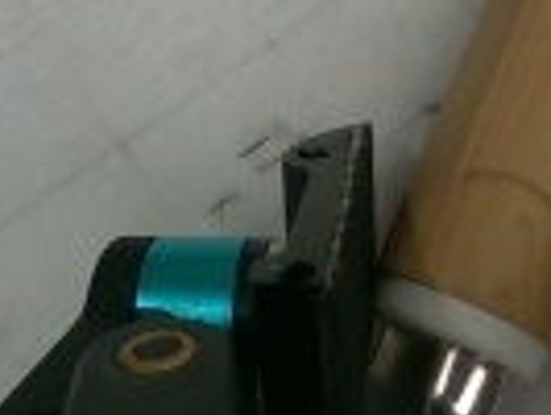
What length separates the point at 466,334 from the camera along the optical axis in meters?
0.08

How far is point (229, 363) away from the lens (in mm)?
65

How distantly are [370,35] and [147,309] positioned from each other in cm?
5.6

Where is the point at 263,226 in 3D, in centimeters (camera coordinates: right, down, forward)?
(-0.1, 0.2, 11.3)

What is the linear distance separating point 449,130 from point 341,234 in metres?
0.03

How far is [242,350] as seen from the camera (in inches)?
2.83

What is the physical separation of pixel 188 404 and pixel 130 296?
18 millimetres

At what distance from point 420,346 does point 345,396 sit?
1.2 centimetres

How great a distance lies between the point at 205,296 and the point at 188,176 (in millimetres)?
43

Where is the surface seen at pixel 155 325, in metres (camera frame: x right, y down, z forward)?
(-0.009, 0.009, 0.070)

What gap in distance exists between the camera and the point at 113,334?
0.229ft

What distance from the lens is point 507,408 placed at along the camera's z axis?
0.10 meters

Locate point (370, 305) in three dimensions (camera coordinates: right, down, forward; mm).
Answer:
(9, 9, 84)

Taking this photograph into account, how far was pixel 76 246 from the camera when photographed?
0.12 metres

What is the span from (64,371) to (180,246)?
0.045ft

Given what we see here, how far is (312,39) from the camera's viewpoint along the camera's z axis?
117mm

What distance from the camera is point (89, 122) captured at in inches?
4.69

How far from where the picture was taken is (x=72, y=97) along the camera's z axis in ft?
0.39
